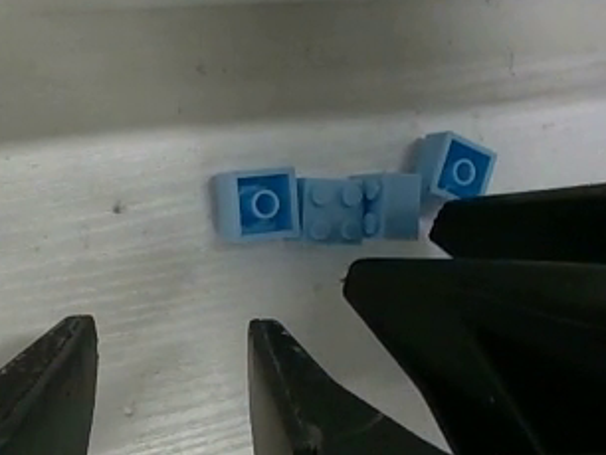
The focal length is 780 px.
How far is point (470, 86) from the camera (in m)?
0.203
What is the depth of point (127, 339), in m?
0.176
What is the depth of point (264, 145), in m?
0.185
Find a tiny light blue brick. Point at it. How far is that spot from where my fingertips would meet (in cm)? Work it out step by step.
Where the fingertips would meet: at (182, 337), depth ≈ 14.9 cm
Tiny light blue brick: at (456, 167), depth ≈ 19.3 cm
Ahead = object depth − fingertip depth = 19.3 − 14.9 = 4.4 cm
Right of the fingertips ≈ 6.7 cm
Down from the fingertips ≈ -3.8 cm
Distance = √(ahead² + right² + down²) = √(4.4² + 6.7² + (-3.8)²) = 8.9 cm
